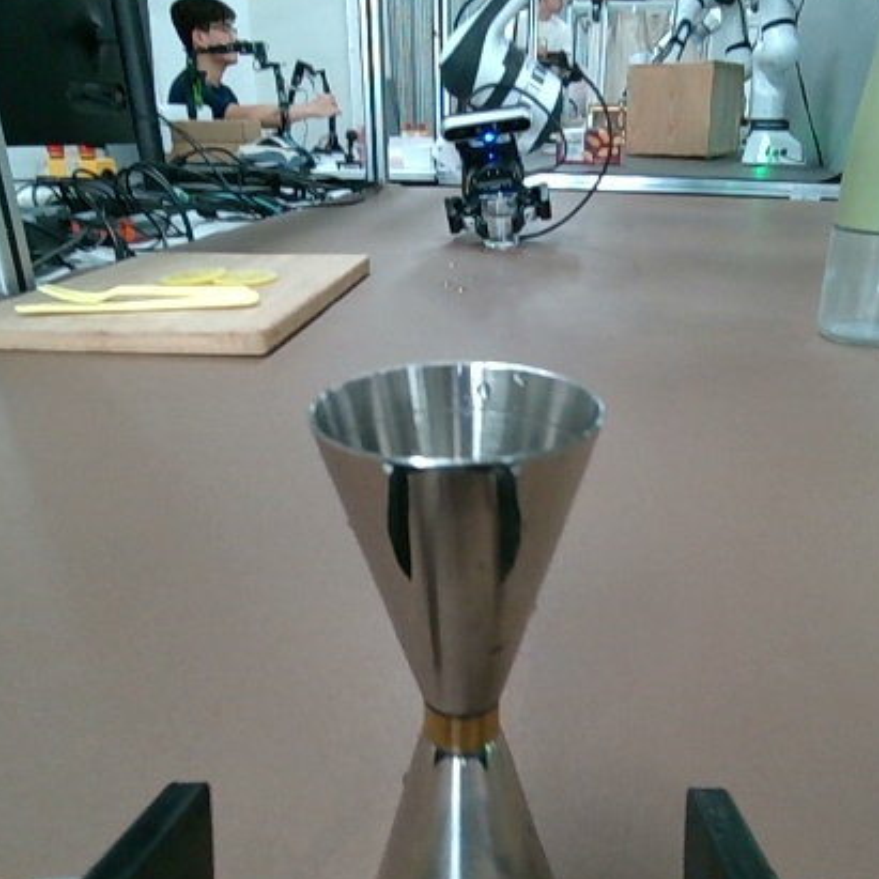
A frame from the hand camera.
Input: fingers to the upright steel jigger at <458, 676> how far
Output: Around 3.8 cm
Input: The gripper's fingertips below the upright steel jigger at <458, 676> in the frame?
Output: Yes
